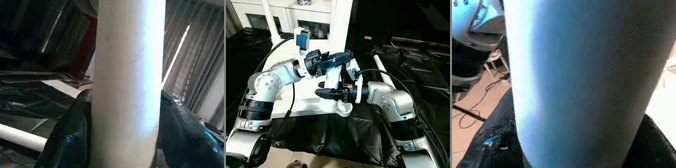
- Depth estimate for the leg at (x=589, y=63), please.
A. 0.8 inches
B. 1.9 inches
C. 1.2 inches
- B. 1.9 inches
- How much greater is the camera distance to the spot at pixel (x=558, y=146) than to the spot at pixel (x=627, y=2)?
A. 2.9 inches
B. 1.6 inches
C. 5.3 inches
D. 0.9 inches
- D. 0.9 inches
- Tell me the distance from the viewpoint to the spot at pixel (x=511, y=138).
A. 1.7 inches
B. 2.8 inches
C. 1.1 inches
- B. 2.8 inches
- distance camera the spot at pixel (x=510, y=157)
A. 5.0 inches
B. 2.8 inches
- B. 2.8 inches
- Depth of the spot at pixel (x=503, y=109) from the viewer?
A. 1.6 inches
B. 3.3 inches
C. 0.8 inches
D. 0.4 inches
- B. 3.3 inches
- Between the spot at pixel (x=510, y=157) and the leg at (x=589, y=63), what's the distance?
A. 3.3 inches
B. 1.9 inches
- B. 1.9 inches
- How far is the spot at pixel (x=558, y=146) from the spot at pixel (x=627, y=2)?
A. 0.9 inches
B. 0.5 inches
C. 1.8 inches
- C. 1.8 inches
